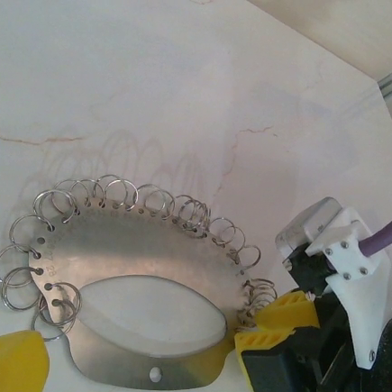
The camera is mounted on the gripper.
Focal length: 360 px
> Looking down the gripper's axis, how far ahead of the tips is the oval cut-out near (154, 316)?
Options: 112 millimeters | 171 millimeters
112 millimeters
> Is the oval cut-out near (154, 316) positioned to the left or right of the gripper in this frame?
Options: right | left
left
